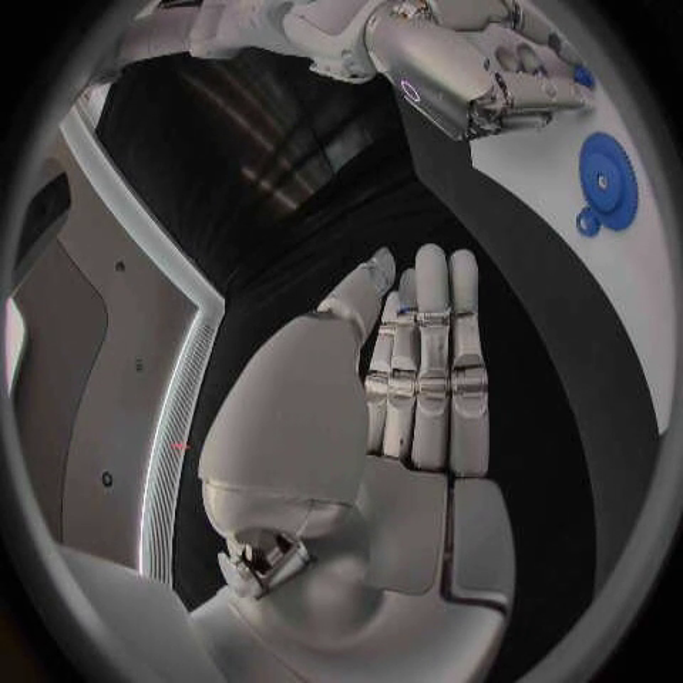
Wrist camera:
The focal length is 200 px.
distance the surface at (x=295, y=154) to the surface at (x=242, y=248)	65.8 centimeters
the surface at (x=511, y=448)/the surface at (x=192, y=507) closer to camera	the surface at (x=511, y=448)
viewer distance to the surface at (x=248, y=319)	114.5 centimeters
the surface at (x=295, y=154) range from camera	93.8 centimeters
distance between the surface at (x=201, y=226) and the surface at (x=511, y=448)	182.1 centimeters
